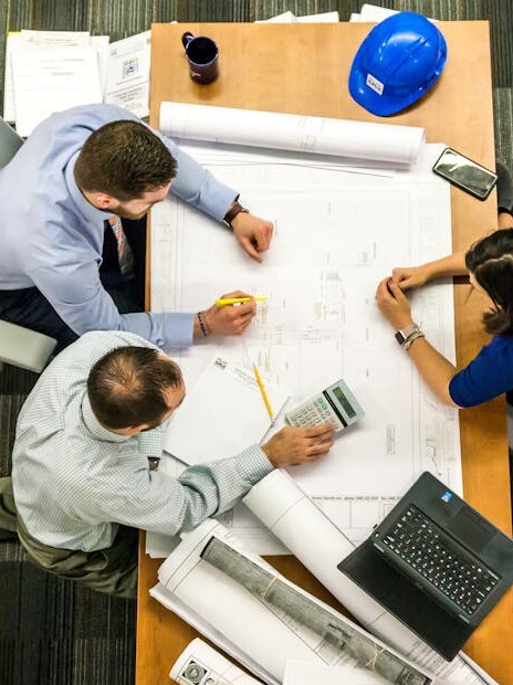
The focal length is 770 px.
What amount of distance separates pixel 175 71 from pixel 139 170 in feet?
1.17

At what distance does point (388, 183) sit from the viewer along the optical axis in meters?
1.51

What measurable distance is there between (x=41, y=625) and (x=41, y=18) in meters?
1.81

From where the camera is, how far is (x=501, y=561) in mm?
1239

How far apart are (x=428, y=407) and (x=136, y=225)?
79 centimetres

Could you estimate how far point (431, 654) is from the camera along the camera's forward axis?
4.00 feet

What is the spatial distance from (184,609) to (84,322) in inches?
22.9

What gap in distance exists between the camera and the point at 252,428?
1.39 meters

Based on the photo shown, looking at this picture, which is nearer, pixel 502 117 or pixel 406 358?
pixel 406 358

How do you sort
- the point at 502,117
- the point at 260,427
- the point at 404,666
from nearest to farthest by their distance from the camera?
the point at 404,666, the point at 260,427, the point at 502,117

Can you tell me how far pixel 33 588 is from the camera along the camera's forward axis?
2.04 meters

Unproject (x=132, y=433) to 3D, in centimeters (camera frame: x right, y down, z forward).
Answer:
(-20, 15, 125)

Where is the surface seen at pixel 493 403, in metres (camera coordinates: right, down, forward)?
(0.43, 0.11, 1.39)

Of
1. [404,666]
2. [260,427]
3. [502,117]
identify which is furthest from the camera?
[502,117]

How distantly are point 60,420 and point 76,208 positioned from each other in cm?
41

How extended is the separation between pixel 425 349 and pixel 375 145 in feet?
1.33

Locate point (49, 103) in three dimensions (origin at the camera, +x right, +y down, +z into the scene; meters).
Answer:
(-0.56, -0.64, 2.09)

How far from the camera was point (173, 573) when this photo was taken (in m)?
1.25

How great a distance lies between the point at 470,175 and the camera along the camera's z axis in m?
1.50

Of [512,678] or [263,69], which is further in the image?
[263,69]

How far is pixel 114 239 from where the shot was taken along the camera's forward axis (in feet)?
5.58

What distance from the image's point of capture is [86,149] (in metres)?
1.37

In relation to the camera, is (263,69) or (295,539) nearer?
(295,539)
